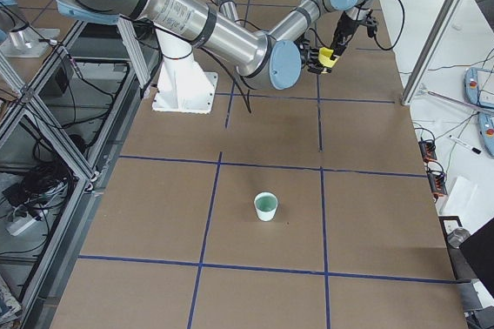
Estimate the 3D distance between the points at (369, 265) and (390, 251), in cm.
8.9
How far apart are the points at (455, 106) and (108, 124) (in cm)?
222.3
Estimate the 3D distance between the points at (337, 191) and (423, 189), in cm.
31.6
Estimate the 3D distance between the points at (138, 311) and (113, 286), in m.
0.116
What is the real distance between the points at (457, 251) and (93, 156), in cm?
214.3
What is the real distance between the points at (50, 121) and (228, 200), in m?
1.219
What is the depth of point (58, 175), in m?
2.020
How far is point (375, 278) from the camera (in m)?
0.998
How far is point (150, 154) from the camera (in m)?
1.279
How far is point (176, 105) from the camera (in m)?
1.401
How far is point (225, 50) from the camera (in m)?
0.730
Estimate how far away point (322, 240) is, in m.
1.070
